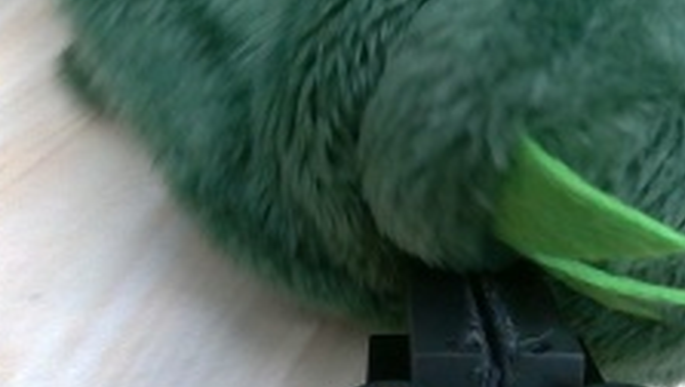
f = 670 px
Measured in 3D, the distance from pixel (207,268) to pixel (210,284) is 0.3cm.
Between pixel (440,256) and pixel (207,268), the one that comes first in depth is pixel (440,256).
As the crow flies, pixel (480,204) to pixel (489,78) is 1.7cm.
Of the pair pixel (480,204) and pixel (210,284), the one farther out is pixel (210,284).
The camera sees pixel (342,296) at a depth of 9.4cm.
